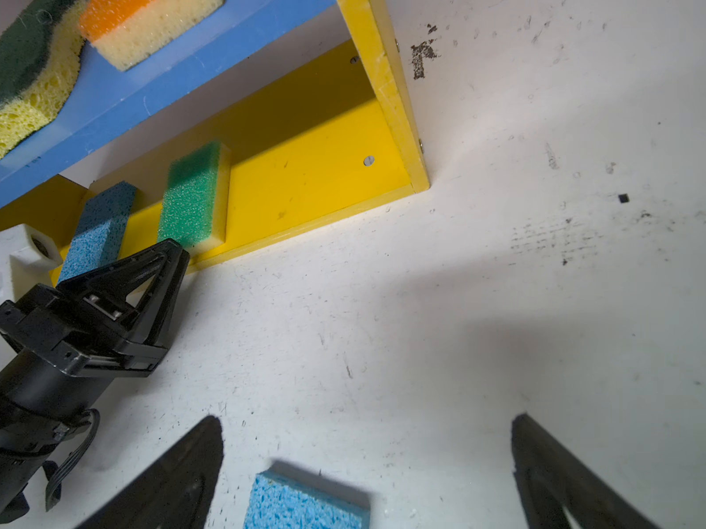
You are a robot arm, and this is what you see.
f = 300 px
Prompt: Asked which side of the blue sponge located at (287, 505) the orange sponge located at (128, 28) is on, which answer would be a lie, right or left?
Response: Right.

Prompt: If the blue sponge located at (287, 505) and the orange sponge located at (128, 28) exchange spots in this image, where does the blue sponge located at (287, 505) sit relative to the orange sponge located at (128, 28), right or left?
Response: Left.

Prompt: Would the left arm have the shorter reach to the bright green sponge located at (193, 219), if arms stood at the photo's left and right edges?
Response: Yes.

